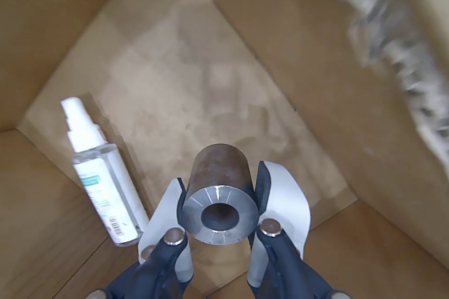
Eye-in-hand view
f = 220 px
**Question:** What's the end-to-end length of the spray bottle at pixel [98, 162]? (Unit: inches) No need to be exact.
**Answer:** 6 in

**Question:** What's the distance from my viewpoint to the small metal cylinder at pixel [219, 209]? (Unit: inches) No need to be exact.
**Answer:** 4 in

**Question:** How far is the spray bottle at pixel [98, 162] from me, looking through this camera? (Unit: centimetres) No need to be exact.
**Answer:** 19 cm

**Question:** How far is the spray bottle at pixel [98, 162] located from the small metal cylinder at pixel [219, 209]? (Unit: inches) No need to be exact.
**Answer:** 5 in

